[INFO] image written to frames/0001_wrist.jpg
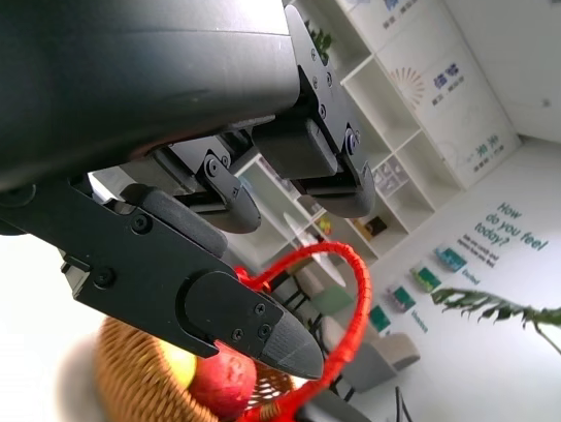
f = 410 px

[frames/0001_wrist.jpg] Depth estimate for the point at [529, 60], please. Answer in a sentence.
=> The estimated depth of the point at [529, 60] from the camera is 2.99 m.
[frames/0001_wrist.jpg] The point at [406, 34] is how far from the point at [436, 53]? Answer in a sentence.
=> The distance from the point at [436, 53] to the point at [406, 34] is 0.32 m.
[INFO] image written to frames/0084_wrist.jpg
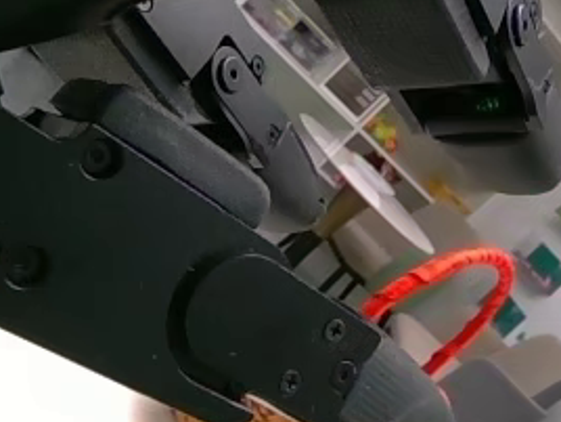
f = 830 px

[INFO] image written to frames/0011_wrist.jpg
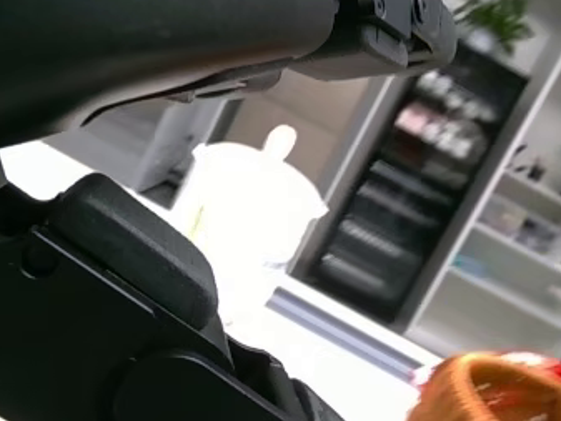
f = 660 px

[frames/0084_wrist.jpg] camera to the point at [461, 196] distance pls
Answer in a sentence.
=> By my estimate, the point at [461, 196] is 4.11 m from the camera.
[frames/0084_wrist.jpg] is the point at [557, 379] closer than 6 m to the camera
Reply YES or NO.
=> YES
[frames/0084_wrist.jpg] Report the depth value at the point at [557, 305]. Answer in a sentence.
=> The point at [557, 305] appears at a camera distance of 3.46 m.
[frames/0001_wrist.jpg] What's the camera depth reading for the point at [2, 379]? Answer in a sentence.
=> Relative to the camera, the point at [2, 379] sits at a depth of 0.28 m.
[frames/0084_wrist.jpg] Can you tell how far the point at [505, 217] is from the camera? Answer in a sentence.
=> The point at [505, 217] sits 4.04 m from the camera.
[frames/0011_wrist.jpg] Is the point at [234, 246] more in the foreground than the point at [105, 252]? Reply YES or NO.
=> NO
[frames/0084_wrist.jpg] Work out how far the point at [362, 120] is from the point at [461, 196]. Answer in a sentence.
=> The distance of the point at [362, 120] from the point at [461, 196] is about 0.75 m.
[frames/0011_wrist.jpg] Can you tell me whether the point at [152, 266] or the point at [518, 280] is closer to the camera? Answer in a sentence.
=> Comparing the point at [152, 266] with the point at [518, 280], the nearer to the camera is the point at [152, 266].
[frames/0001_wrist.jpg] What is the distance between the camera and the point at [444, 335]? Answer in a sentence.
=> The estimated depth of the point at [444, 335] from the camera is 3.00 m.
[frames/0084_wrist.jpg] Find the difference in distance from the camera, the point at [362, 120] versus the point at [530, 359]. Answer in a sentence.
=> The point at [362, 120] sits deeper in the scene than the point at [530, 359], by 0.73 m.
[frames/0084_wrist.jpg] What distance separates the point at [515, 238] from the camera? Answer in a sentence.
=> By my estimate, the point at [515, 238] is 3.89 m from the camera.
